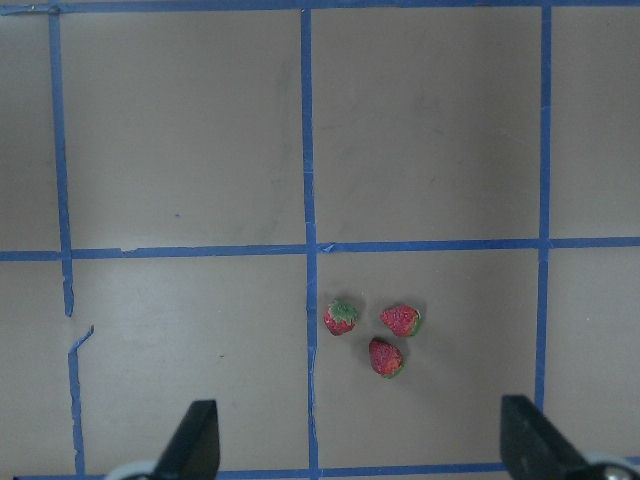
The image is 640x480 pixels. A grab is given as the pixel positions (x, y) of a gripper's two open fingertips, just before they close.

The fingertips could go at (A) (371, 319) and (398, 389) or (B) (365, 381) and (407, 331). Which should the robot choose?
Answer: A

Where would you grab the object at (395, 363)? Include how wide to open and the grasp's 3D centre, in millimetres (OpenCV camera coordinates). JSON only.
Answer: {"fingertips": [[360, 366], [408, 345]], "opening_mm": 53, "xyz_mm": [64, 116, 472]}

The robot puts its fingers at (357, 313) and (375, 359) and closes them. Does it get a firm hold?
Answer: No

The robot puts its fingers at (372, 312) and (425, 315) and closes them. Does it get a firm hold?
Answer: Yes

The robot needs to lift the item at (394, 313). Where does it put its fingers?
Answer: [[377, 332], [422, 300]]

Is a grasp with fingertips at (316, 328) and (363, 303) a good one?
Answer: Yes

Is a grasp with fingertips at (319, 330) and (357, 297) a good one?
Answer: Yes

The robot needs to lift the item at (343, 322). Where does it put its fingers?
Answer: [[314, 319], [364, 308]]

